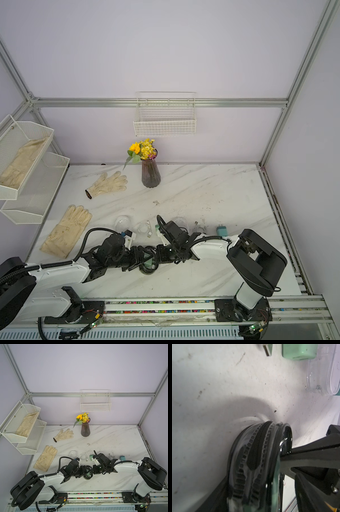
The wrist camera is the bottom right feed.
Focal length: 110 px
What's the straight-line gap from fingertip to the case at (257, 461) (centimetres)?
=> about 3.3 centimetres
